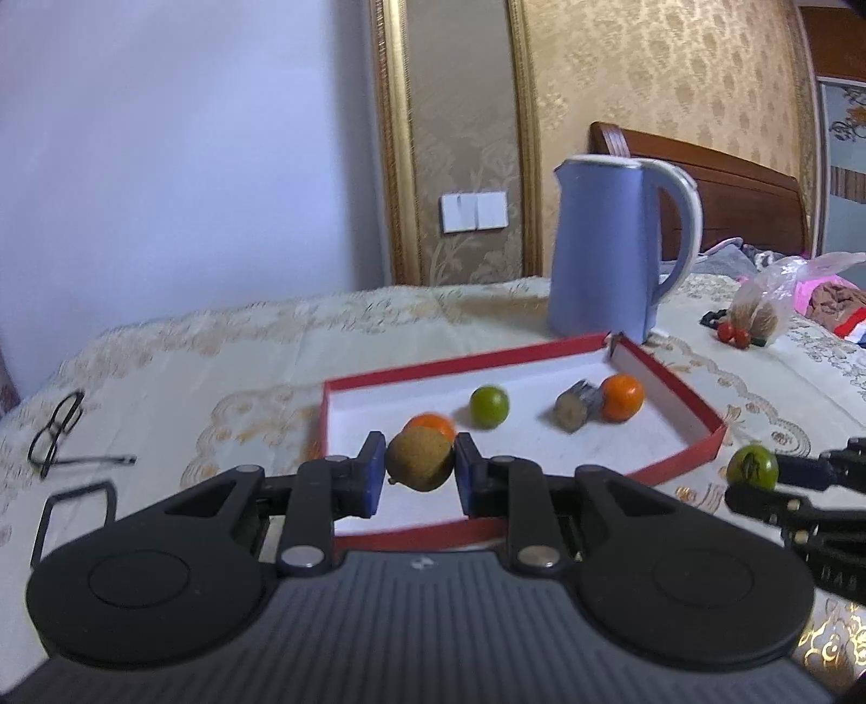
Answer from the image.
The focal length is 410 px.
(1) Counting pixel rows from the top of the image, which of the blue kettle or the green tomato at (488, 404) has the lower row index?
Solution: The blue kettle
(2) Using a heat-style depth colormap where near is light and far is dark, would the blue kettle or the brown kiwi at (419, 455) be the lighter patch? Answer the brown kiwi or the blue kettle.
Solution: The brown kiwi
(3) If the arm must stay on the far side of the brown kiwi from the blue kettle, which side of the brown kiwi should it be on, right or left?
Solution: Left
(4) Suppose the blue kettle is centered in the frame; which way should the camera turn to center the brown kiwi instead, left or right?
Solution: Left
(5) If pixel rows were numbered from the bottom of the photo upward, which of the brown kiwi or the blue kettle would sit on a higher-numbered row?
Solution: The blue kettle
